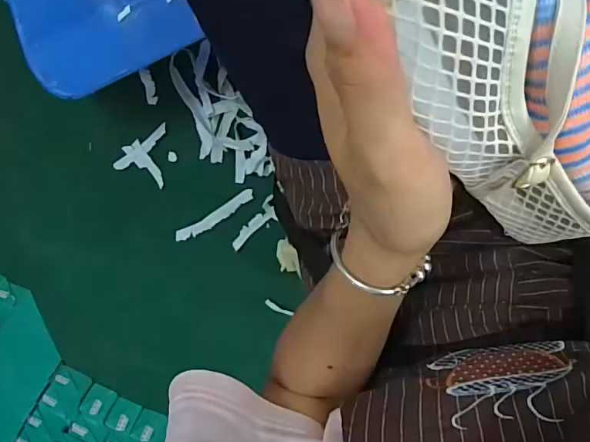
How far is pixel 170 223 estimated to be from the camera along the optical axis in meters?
0.983

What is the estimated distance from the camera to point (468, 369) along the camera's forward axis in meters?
0.250

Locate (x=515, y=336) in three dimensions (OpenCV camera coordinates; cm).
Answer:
(14.3, 8.0, 28.4)

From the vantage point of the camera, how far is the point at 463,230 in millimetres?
315

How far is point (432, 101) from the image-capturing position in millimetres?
124

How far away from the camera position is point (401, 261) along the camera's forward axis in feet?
0.574

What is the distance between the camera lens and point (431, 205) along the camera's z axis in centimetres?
14.3

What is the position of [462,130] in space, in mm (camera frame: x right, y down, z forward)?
(49, -27, 134)

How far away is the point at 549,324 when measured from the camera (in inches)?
10.95

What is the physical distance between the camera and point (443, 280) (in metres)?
0.323

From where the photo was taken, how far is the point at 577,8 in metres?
0.114
